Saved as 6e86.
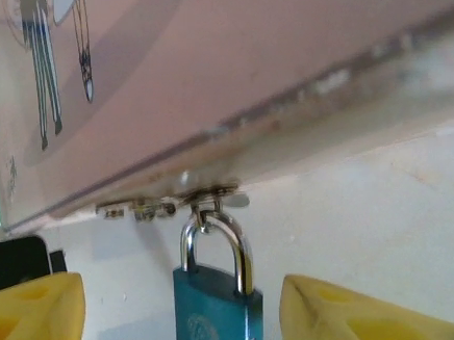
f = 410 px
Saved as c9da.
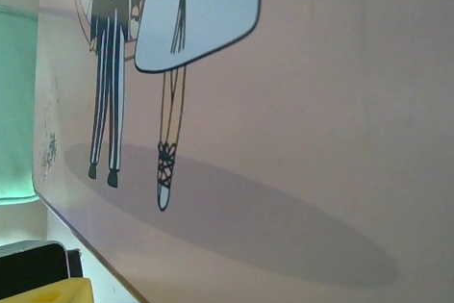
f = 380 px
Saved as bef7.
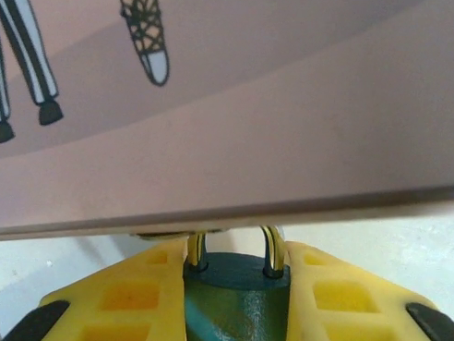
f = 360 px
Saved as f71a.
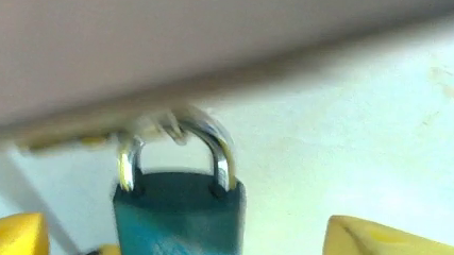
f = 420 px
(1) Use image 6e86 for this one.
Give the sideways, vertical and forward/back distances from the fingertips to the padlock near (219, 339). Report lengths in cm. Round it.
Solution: 1 cm to the right, 2 cm down and 0 cm forward.
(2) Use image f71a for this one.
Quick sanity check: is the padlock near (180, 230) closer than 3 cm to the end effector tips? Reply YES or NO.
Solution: YES.
